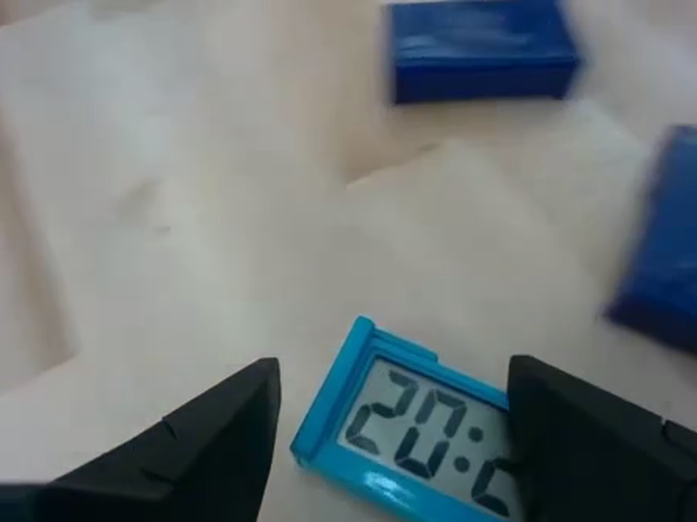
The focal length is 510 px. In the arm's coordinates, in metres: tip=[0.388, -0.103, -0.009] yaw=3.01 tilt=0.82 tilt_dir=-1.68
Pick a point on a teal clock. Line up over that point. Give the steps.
Teal clock: at (428, 442)
Spot straight below the gripper: (397, 375)
Error right in the image: about 0.005 m
Error up in the image: about -0.015 m
Image right, in the arm's axes = (cos(yaw), sin(yaw)) = (cos(3.01), sin(3.01)) = (-0.991, 0.131)
Image up, in the arm's axes = (-sin(yaw), cos(yaw)) = (-0.131, -0.991)
Move = error right * image right + error up * image up = 0.005 * (-0.991, 0.131) + (-0.015) * (-0.131, -0.991) = (-0.003, 0.016) m
New position = tip + move = (0.388, -0.103) + (-0.003, 0.016) = (0.385, -0.087) m
Distance to move = sqrt((-0.003)^2 + 0.016^2) = 0.016 m
Lined up before moving (within 0.02 m)? 0.016 < 0.02, so yes
